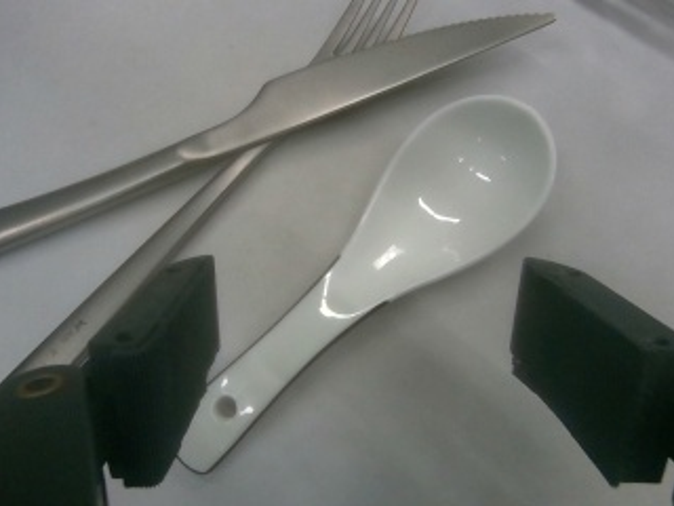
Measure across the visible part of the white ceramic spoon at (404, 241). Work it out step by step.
Real size ~ 13.5 cm
Endpoints: (184, 463), (534, 112)
Apparent size = sqrt((534 - 184)**2 + (463 - 112)**2) = 496 px
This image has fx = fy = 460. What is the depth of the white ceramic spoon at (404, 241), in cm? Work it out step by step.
Depth = focal length * real size / apparent size = 460 * 13.5 / 496 = 12.5 cm
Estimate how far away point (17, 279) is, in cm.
14.3
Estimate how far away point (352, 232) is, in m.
0.143
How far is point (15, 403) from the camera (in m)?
0.060
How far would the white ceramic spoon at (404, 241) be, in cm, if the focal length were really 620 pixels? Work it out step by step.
Depth = focal length * real size / apparent size = 620 * 13.5 / 496 = 16.9 cm
